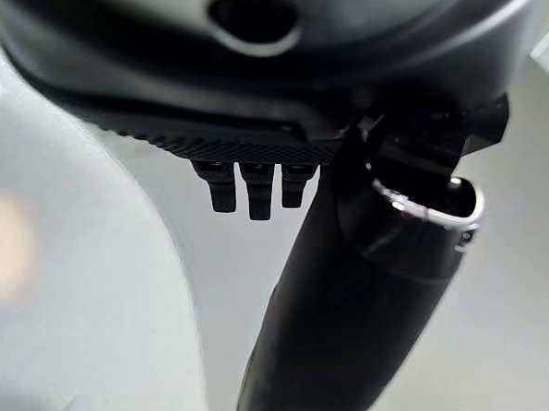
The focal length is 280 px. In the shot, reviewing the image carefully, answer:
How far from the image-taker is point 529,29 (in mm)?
63

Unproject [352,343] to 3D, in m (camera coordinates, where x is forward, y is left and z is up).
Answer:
(0.071, -0.020, -0.036)

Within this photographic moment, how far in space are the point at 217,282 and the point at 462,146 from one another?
606 millimetres

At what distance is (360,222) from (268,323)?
0.04 meters

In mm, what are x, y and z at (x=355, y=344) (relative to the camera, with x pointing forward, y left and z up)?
(70, -21, -36)

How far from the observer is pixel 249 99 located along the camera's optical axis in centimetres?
6.4

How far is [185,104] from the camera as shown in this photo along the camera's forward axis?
6.7cm

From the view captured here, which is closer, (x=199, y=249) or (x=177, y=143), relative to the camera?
(x=177, y=143)

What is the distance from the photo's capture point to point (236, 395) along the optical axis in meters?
0.53

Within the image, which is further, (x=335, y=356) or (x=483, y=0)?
(x=335, y=356)

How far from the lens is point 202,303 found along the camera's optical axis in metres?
0.59

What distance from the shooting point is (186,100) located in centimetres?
6.6

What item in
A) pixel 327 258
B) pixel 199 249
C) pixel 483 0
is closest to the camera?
pixel 483 0

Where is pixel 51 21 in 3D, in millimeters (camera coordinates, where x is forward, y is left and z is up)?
(50, 37, 31)

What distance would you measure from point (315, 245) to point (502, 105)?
0.06 metres

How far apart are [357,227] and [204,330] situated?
1.907 feet

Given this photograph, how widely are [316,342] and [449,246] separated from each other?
4.2 centimetres

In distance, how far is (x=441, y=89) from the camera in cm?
5.8

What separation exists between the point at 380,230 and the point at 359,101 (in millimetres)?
29

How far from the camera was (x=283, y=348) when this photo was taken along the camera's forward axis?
7.7cm

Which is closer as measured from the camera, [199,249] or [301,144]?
[301,144]

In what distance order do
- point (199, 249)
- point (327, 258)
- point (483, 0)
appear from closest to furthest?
point (483, 0), point (327, 258), point (199, 249)

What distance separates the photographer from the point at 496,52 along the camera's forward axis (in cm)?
5.2
